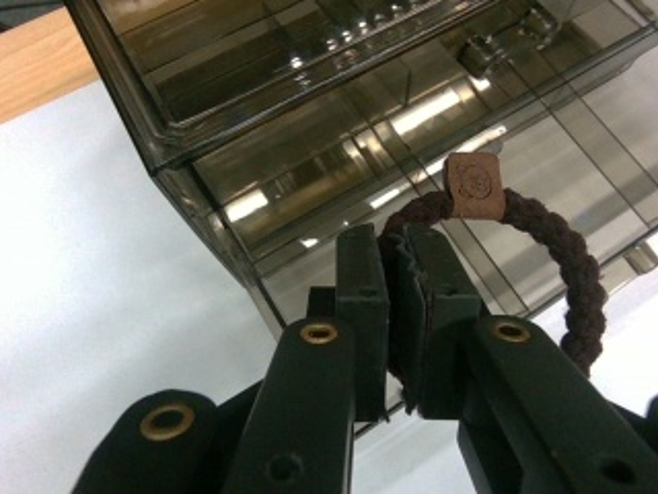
[request] Depth reading at the spot at <192, 202>, in m?
[reply] 0.133
[request] How far into the scene is the spot at <15, 48>, counting from the camera, in m?
[reply] 0.306
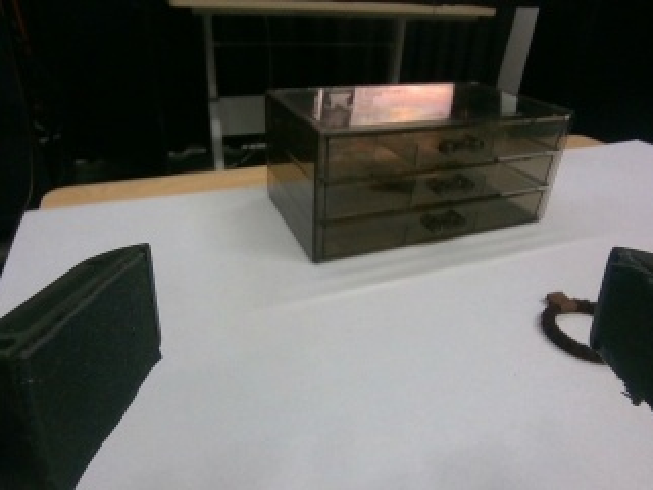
[request] Depth reading at the spot at <147, 47>, in m?
[reply] 1.546
[request] How far into the scene is the spot at <380, 233>, counting from the camera, in m?
[reply] 0.356
